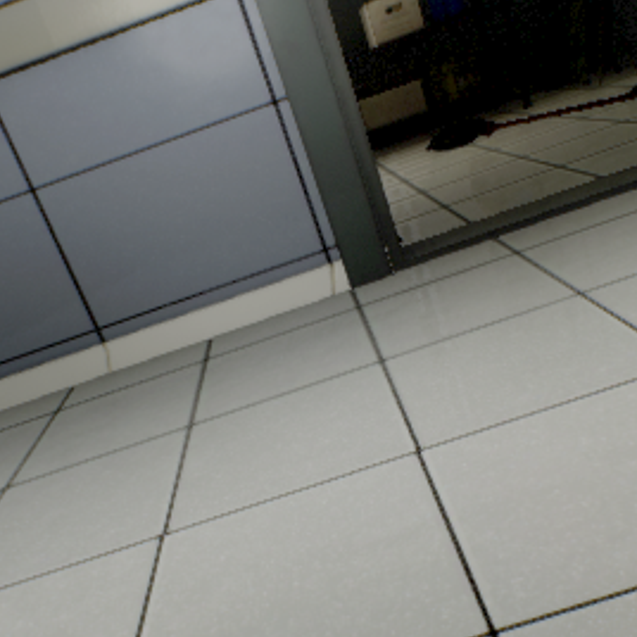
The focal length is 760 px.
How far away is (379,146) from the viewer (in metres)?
6.14

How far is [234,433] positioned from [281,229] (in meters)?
0.96

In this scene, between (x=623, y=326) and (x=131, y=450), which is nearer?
(x=623, y=326)

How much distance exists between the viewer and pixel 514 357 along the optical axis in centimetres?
162

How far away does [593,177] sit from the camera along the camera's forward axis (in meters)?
2.90

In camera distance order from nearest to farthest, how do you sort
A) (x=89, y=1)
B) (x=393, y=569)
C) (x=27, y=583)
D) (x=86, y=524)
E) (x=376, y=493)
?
1. (x=393, y=569)
2. (x=376, y=493)
3. (x=27, y=583)
4. (x=86, y=524)
5. (x=89, y=1)

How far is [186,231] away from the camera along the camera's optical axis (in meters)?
2.50

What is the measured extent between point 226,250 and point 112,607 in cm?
148

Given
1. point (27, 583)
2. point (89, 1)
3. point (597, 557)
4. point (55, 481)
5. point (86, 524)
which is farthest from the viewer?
point (89, 1)

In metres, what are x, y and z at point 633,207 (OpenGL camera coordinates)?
(0.96, 0.33, -2.36)

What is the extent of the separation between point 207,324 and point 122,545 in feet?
4.02

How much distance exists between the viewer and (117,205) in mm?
2461

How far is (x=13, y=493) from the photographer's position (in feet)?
6.05

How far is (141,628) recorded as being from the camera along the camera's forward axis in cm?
114

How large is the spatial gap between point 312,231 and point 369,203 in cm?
21

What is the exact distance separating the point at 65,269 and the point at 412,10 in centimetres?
353

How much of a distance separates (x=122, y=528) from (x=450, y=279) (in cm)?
125

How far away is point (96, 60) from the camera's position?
2344 millimetres

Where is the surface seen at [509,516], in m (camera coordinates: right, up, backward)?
(0.28, -0.30, -1.11)

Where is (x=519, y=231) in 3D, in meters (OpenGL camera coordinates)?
(0.66, 0.27, -2.53)

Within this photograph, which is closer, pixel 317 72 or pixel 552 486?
pixel 552 486

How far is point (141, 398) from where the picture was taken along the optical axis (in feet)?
7.26

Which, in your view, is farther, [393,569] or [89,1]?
[89,1]
